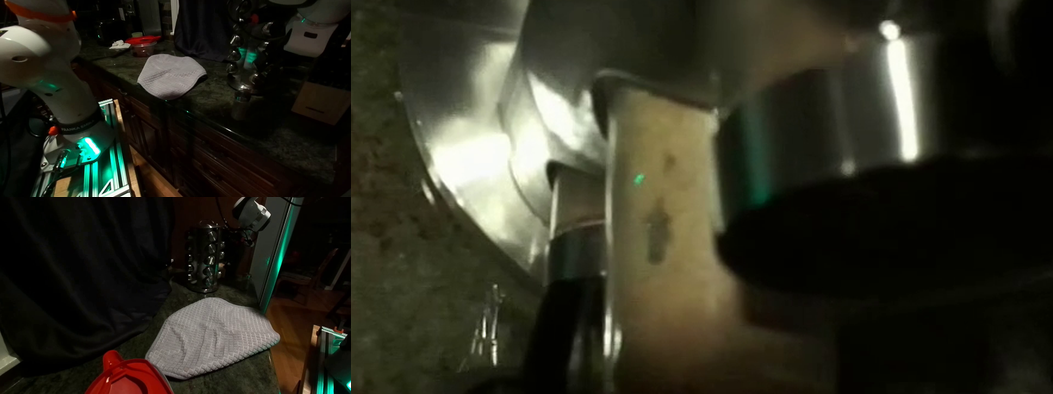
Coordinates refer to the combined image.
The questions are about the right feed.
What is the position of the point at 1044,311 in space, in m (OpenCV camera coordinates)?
(0.126, 0.043, 0.330)

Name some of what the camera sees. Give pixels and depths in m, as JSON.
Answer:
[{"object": "silver lid", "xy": [841, 131], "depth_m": 0.091}]

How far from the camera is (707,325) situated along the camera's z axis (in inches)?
5.53

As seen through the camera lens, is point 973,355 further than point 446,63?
Yes

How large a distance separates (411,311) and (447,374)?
0.022m

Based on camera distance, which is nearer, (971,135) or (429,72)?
(971,135)

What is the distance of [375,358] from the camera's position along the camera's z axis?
250 mm

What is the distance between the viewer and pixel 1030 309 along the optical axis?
0.328 meters

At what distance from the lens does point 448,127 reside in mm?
256

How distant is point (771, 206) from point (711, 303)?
0.048 meters

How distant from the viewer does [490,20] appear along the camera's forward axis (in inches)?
10.16

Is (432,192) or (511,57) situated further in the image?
(432,192)

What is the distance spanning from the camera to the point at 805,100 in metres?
0.094

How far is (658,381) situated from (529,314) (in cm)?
13.4

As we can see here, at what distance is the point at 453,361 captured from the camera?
10.12 inches

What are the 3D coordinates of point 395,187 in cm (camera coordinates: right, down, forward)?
(-9.4, -0.3, 26.3)

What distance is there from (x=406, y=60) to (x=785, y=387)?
171mm

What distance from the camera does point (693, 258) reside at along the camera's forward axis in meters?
0.144
